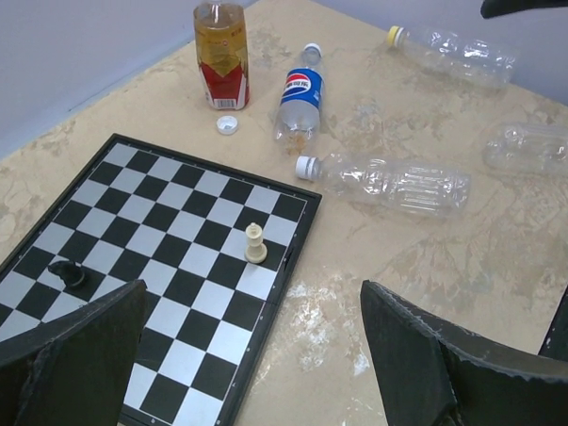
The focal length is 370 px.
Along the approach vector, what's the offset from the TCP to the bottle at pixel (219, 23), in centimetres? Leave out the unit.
43.0
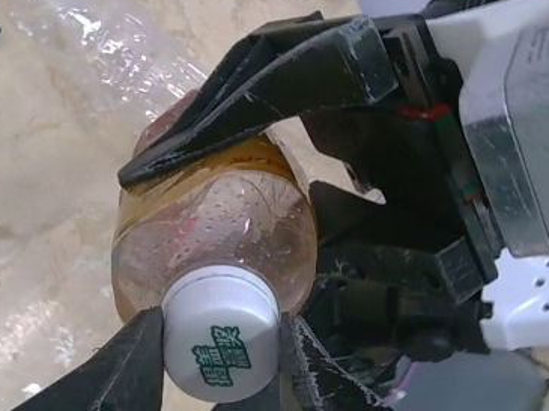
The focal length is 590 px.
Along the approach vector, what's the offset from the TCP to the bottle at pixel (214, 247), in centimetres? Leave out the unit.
2.4
